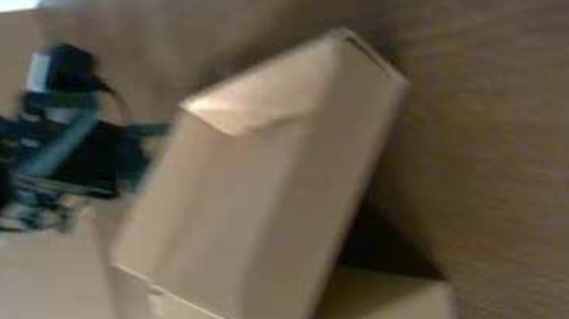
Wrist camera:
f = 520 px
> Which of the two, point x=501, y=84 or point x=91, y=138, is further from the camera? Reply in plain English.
The more distant is point x=91, y=138.
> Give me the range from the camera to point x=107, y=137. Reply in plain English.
Point x=107, y=137 sits about 17.6 inches away.
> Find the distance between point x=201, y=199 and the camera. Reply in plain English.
It's roughly 14.7 inches from the lens.
